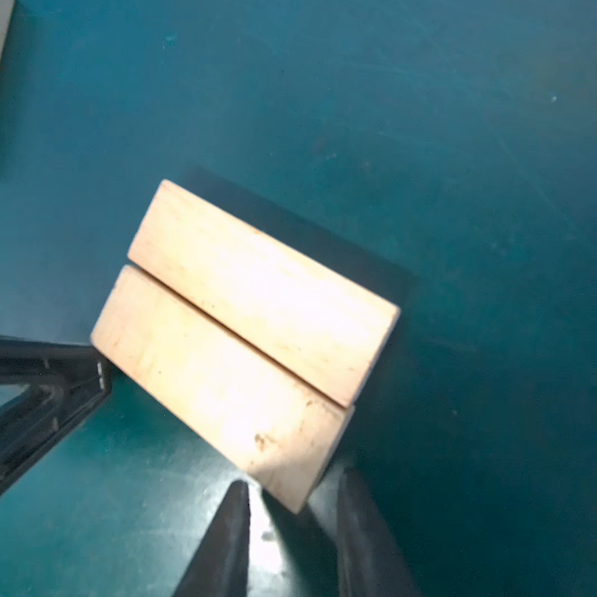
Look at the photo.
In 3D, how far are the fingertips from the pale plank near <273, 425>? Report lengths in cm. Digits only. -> 2.0
